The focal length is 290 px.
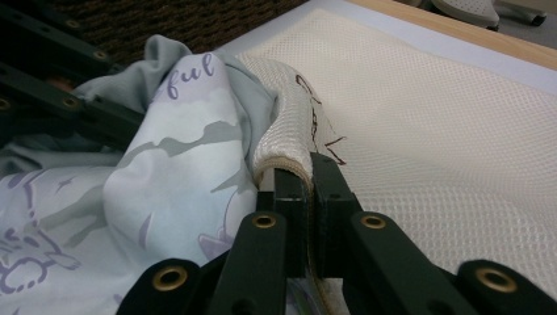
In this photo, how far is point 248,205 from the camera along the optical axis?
0.090 m

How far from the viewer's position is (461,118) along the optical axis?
23.3 centimetres

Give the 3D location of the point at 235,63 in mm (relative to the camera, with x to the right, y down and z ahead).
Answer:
(-22, -49, 149)

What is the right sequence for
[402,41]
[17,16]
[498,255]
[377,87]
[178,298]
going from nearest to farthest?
[178,298]
[17,16]
[498,255]
[377,87]
[402,41]

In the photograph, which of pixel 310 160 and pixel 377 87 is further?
pixel 377 87

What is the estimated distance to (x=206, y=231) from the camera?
8.9 centimetres

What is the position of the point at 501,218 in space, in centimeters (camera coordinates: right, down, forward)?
(12.9, 3.6, 16.4)

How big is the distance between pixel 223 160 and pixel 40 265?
83mm

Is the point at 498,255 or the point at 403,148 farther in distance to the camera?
the point at 403,148

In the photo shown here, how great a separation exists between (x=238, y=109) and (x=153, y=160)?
0.040 meters

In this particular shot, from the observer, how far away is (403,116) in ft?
0.776

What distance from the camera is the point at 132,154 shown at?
10.2 centimetres

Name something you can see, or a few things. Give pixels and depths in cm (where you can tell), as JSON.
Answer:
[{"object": "printed garment", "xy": [163, 177], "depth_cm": 9.7}, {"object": "mesh bag", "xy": [289, 131]}]

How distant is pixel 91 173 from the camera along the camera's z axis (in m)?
0.115

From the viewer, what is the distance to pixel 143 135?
0.107m

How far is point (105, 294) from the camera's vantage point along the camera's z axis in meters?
0.107

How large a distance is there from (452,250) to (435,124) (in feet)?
0.378

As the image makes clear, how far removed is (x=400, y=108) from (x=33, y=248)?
0.822 feet
